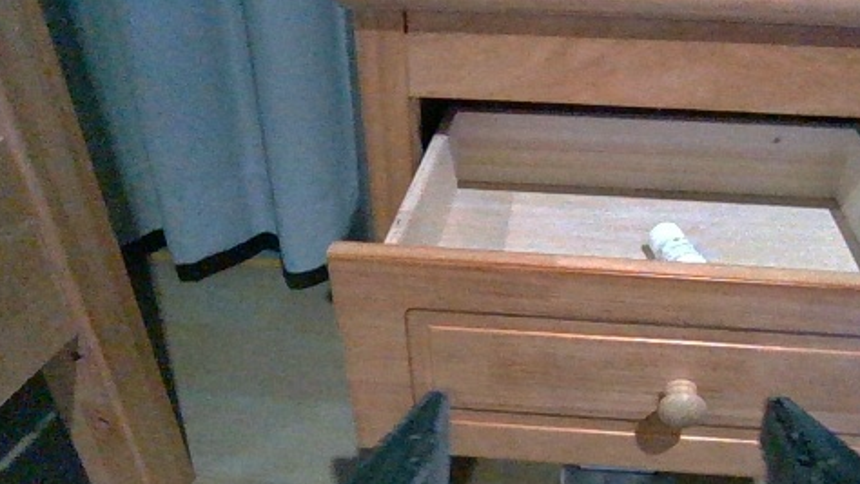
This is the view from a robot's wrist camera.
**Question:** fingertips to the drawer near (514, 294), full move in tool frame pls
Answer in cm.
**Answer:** left by 2 cm, then down by 12 cm, then forward by 23 cm

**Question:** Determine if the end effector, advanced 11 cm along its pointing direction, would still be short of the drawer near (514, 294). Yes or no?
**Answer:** yes

